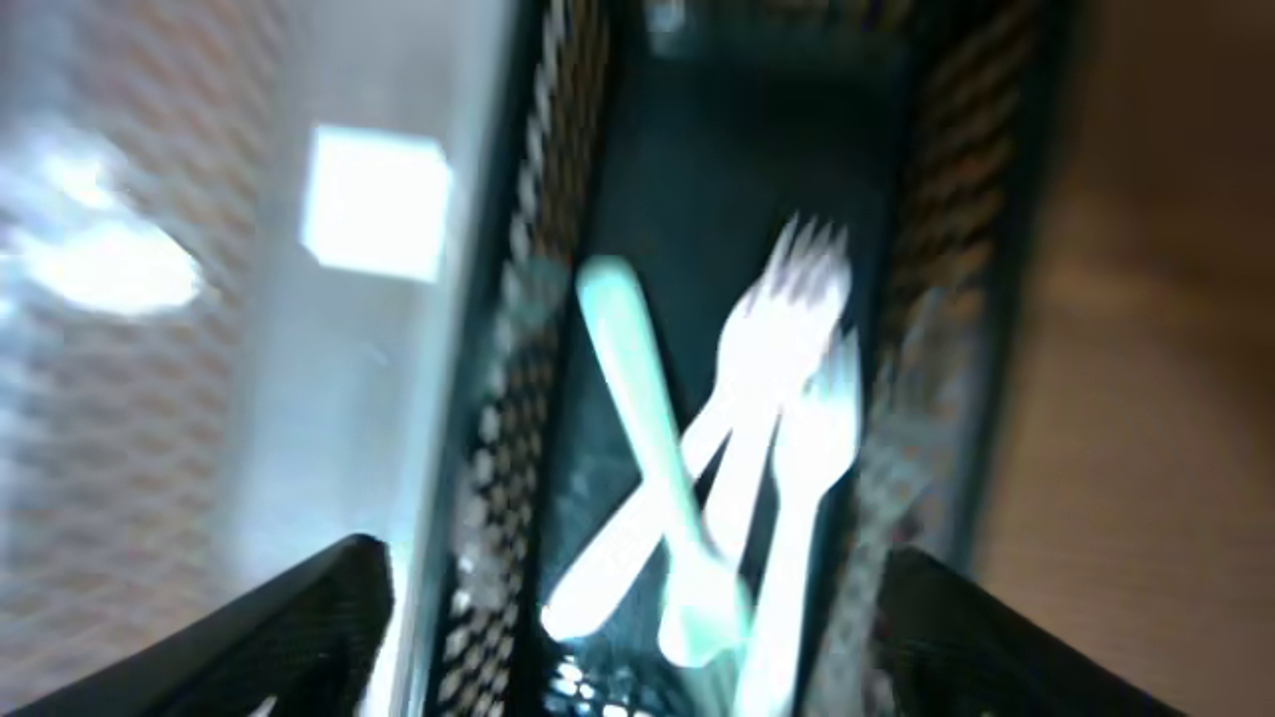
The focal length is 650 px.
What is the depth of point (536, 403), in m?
0.222
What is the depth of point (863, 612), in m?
0.192
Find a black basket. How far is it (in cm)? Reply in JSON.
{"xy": [710, 116], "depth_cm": 23.6}
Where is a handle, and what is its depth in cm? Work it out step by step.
Position in the image: (612, 307)
Edges: (597, 259), (693, 548)
Span in pixels = √((693 − 597)² + (548 − 259)²) = 305 px
True span ≈ 11.1 cm
Distance from the camera = focal length × true span ÷ span in pixels = 650 × 11.1 ÷ 305 = 23.7 cm
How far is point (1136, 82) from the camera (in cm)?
22.7
